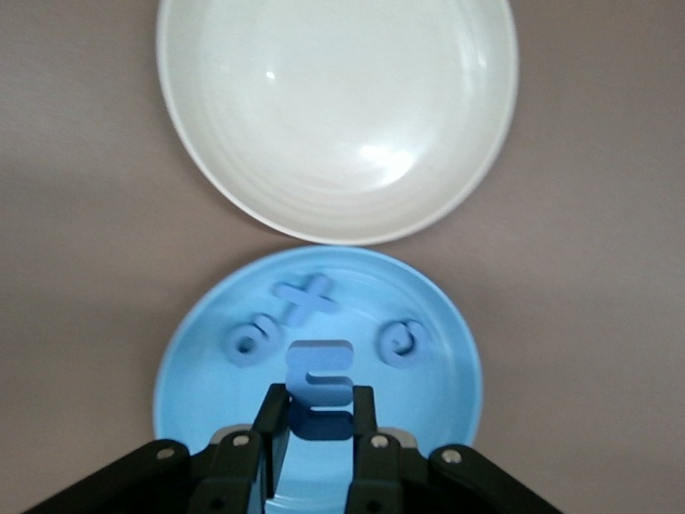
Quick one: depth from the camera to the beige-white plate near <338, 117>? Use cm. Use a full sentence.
Along the camera's viewing axis, the beige-white plate near <338, 117> is 25cm out.
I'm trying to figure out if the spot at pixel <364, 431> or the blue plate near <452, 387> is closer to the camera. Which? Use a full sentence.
Of the spot at pixel <364, 431> and the blue plate near <452, 387>, the lower depth value goes to the spot at pixel <364, 431>.
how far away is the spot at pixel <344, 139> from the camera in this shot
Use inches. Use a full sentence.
The spot at pixel <344, 139> appears at a camera distance of 10in.
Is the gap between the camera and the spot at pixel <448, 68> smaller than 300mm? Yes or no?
Yes.
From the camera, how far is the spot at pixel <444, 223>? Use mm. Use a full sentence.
The camera sees the spot at pixel <444, 223> at a depth of 277mm.
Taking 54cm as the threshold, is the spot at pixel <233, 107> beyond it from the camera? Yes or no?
No.
